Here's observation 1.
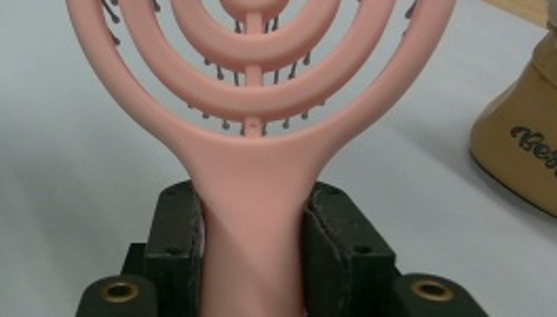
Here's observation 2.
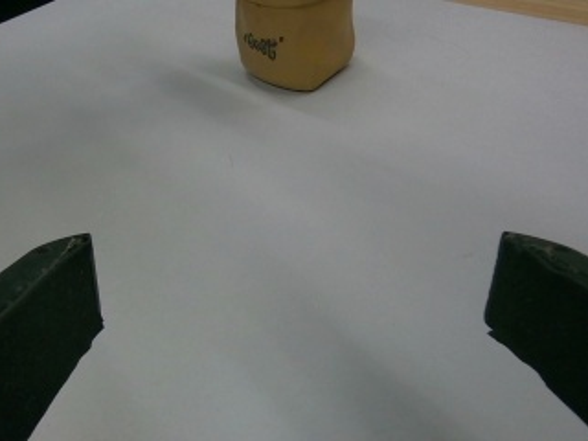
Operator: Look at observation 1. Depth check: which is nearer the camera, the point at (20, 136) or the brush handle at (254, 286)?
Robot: the brush handle at (254, 286)
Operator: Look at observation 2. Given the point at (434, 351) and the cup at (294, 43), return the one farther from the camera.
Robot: the cup at (294, 43)
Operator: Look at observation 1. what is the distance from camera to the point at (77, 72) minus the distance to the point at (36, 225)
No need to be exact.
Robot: 0.09 m
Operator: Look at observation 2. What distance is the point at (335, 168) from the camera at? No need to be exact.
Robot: 0.23 m
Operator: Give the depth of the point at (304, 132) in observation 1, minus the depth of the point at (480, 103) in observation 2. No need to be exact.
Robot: -0.16 m
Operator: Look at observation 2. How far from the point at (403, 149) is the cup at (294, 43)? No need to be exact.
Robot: 0.10 m
